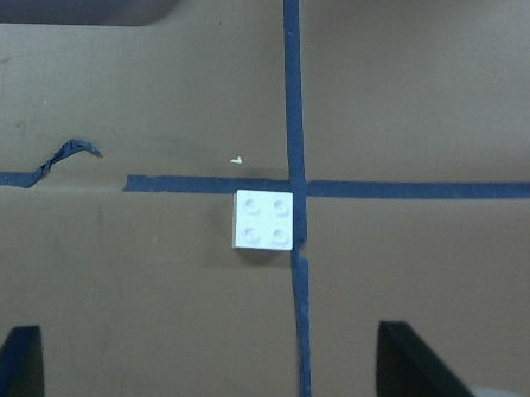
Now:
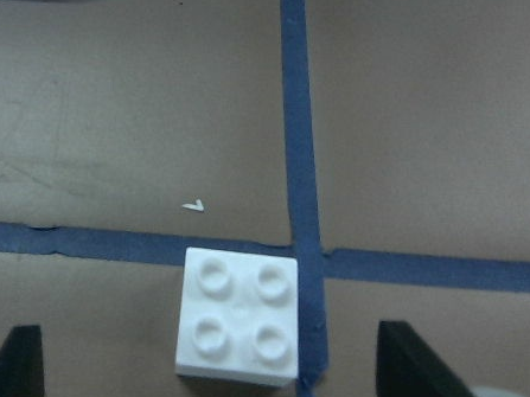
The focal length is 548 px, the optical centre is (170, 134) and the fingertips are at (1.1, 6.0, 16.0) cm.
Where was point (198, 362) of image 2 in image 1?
[246, 245]
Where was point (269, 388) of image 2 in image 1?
[277, 252]
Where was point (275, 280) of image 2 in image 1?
[281, 205]
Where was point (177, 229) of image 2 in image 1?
[228, 174]
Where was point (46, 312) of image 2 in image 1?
[164, 221]
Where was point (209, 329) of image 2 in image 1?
[250, 230]
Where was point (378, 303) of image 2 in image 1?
[334, 208]
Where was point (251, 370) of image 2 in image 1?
[270, 247]
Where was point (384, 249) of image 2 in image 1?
[339, 179]
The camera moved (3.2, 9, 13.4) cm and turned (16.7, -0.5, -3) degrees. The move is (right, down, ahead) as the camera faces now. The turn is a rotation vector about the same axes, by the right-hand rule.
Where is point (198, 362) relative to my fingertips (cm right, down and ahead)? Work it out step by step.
In image 1: (246, 245)
Lens distortion: small
Without the rotation = (246, 245) rotated by (-16.7, 0.5, 3) degrees = (249, 432)
Disparity in y = 432 - 362 = 70 px
Pixels from centre = 432 - 134 = 298 px
Depth = (focal length * move down - pixels from centre * move ahead) / disparity = (548 * 9 - 298 * 13.4) / 70 = (4932 - 3993.2) / 70 = 938.8 / 70 = 13.4 cm
Right of the camera = (x - centre x) * depth / focal length = (198 - 170) * 13.4 / 548 = 0.7 cm
Down from the camera = (y - centre y) * depth / focal length = (362 - 134) * 13.4 / 548 = 5.6 cm
Offset = (right, down, depth) - fingertips = (0.7, 5.6, 13.4) - (1.1, 6.0, 16.0) = (-0.4, -0.4, -2.6) cm
Is that point where the fingertips would close? maybe
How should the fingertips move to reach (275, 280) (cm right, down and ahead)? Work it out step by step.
In image 1: (281, 205)
Lens distortion: small
Without the rotation = (281, 205) rotated by (-16.7, 0.5, 3) degrees = (287, 386)
Disparity in y = 386 - 280 = 106 px
Pixels from centre = 386 - 134 = 252 px
Depth = (focal length * move down - pixels from centre * move ahead) / disparity = (548 * 9 - 252 * 13.4) / 106 = (4932 - 3376.8) / 106 = 1555.2 / 106 = 14.7 cm
Right of the camera = (x - centre x) * depth / focal length = (275 - 170) * 14.7 / 548 = 2.8 cm
Down from the camera = (y - centre y) * depth / focal length = (280 - 134) * 14.7 / 548 = 3.9 cm
Offset = (right, down, depth) - fingertips = (2.8, 3.9, 14.7) - (1.1, 6.0, 16.0) = (1.7, -2.1, -1.3) cm
Is that point where the fingertips would close? no
